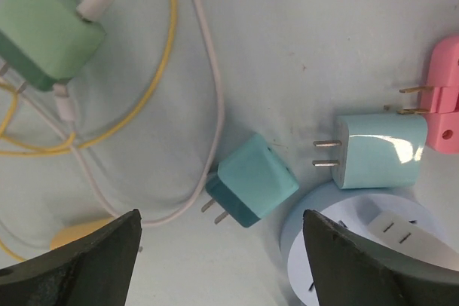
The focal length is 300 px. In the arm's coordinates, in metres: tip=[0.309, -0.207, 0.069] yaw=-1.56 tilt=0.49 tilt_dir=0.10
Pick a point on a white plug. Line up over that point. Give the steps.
White plug: pixel (400, 234)
Going straight down, the gripper lands at: (224, 190)
Error right in the picture ≈ 0.089 m
Error up in the picture ≈ -0.008 m
Picture right, in the arm's axes = (cos(yaw), sin(yaw)) = (cos(-1.56), sin(-1.56)) = (0.011, -1.000)
Picture up, in the arm's axes = (-sin(yaw), cos(yaw)) = (1.000, 0.011)
Move = error right × picture right + error up × picture up = 0.089 × (0.011, -1.000) + (-0.008) × (1.000, 0.011) = (-0.007, -0.089) m
Goal = tip + move = (0.309, -0.207) + (-0.007, -0.089) = (0.302, -0.296) m
Length of the move = √((-0.007)² + (-0.089)²) = 0.089 m
Lined up already (within 0.02 m)? 0.089 ≥ 0.02, so no
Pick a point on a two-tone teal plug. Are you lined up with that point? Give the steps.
Two-tone teal plug: pixel (251, 182)
Going straight down, the gripper lands at: (224, 190)
Error right in the picture ≈ 0.016 m
Error up in the picture ≈ 0.006 m
Picture right, in the arm's axes = (cos(yaw), sin(yaw)) = (cos(-1.56), sin(-1.56)) = (0.011, -1.000)
Picture up, in the arm's axes = (-sin(yaw), cos(yaw)) = (1.000, 0.011)
Move = error right × picture right + error up × picture up = 0.016 × (0.011, -1.000) + 0.006 × (1.000, 0.011) = (0.006, -0.016) m
Goal = tip + move = (0.309, -0.207) + (0.006, -0.016) = (0.315, -0.223) m
Length of the move = √(0.006² + (-0.016)²) = 0.017 m
Lined up (within 0.02 m)? 0.017 < 0.02, so yes
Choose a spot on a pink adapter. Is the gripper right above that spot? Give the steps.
Pink adapter: pixel (442, 93)
Going straight down, the gripper lands at: (224, 190)
Error right in the picture ≈ 0.119 m
Error up in the picture ≈ 0.056 m
Picture right, in the arm's axes = (cos(yaw), sin(yaw)) = (cos(-1.56), sin(-1.56)) = (0.011, -1.000)
Picture up, in the arm's axes = (-sin(yaw), cos(yaw)) = (1.000, 0.011)
Move = error right × picture right + error up × picture up = 0.119 × (0.011, -1.000) + 0.056 × (1.000, 0.011) = (0.057, -0.118) m
Goal = tip + move = (0.309, -0.207) + (0.057, -0.118) = (0.366, -0.325) m
Length of the move = √(0.057² + (-0.118)²) = 0.131 m
Lined up (within 0.02 m)? 0.131 ≥ 0.02, so no
